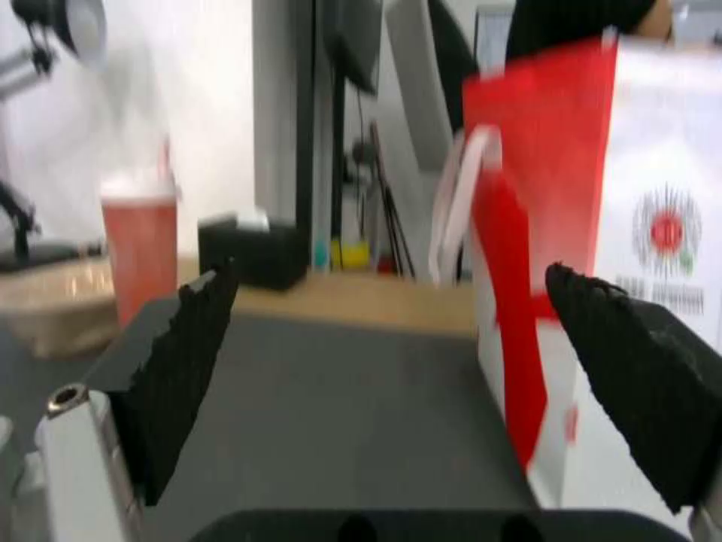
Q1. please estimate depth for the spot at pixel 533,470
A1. Looks like 12.6 in.

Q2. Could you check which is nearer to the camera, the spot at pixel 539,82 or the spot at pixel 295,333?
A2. The spot at pixel 539,82 is closer to the camera.

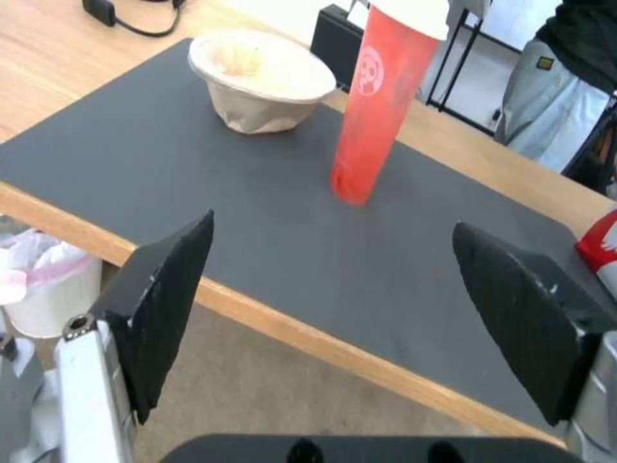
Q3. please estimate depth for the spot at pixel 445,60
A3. Looks like 109.4 in.

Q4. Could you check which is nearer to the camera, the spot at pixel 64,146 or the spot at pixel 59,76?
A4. The spot at pixel 64,146 is closer to the camera.

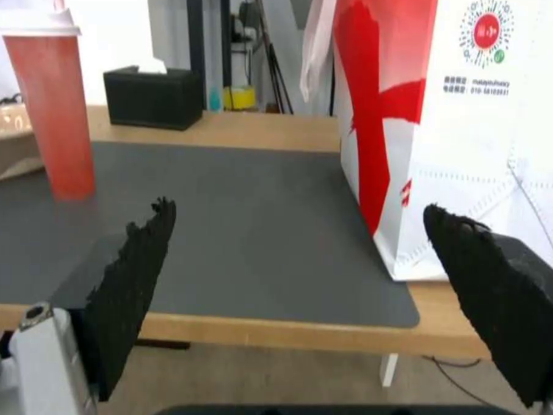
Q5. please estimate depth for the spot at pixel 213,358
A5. Looks like 47.8 in.

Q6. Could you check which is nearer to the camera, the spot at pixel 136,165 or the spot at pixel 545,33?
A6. The spot at pixel 545,33 is closer to the camera.

